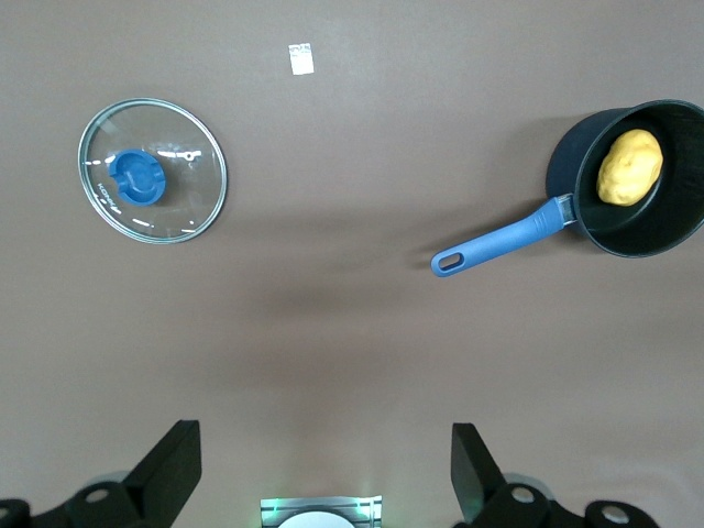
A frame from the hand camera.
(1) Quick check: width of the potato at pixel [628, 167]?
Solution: 6.7 centimetres
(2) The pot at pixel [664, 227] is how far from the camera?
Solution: 51.8 centimetres
